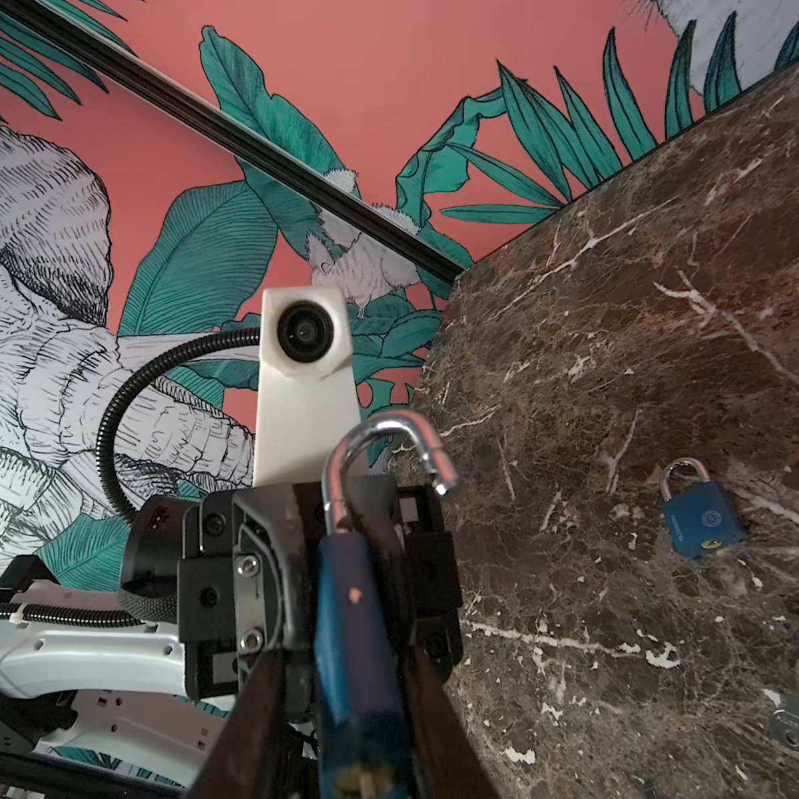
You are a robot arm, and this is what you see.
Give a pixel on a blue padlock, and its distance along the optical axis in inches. (349, 624), 3.1 inches
